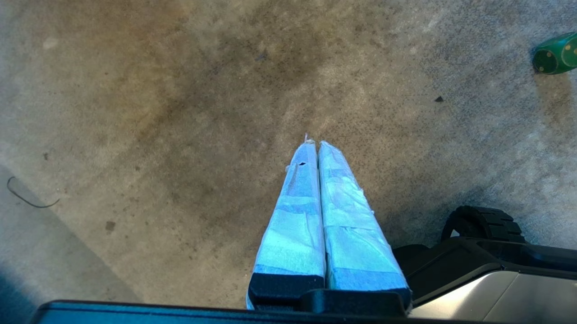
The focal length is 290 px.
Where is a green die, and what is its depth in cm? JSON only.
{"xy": [554, 59], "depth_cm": 44.8}
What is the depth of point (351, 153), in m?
0.531
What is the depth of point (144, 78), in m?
0.506
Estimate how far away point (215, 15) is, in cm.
48.1
